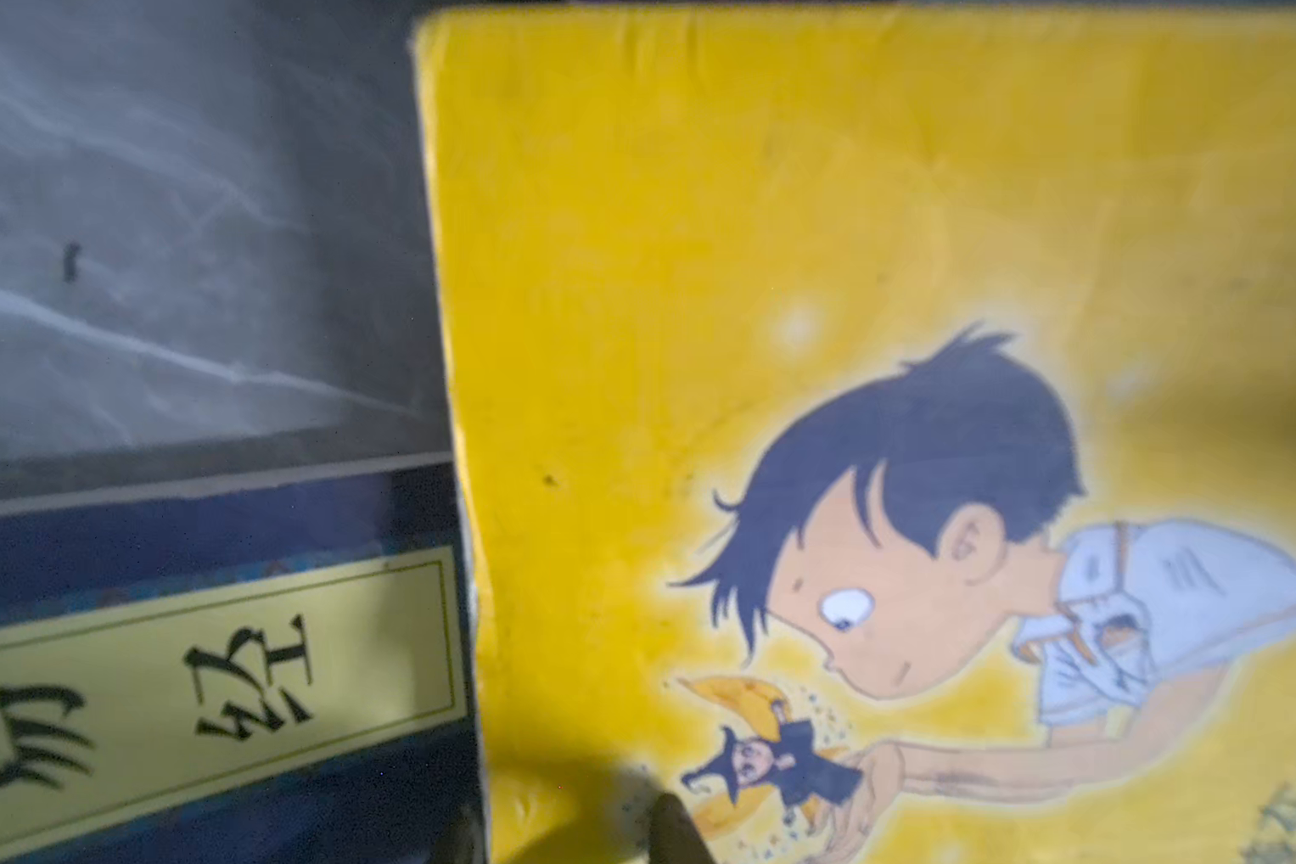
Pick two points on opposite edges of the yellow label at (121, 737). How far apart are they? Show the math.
True size ≈ 2.9 cm
Edges: (94, 612), (139, 814)
Apparent size = sqrt((139 - 94)^2 + (814 - 612)^2) = 207 px
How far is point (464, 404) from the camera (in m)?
0.07
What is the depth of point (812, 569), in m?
0.08
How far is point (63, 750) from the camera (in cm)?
7.6
